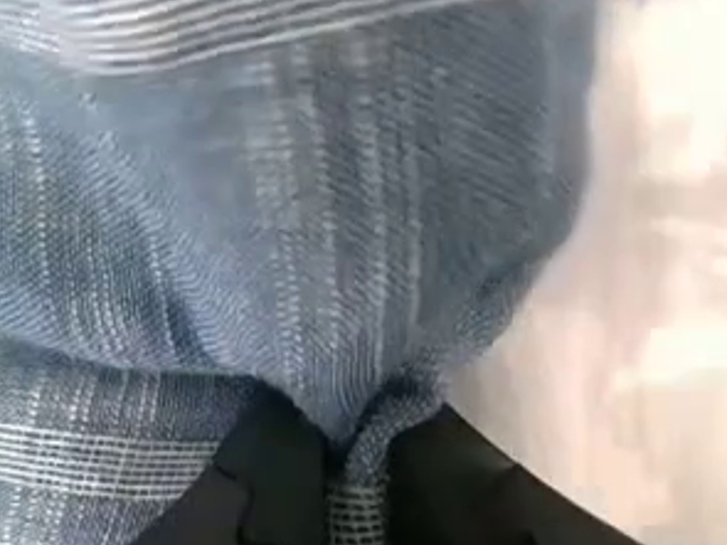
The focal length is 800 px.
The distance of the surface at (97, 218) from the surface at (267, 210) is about 2.5 cm.
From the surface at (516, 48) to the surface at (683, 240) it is 4.0 cm.
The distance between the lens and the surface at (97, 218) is 10.5 cm.
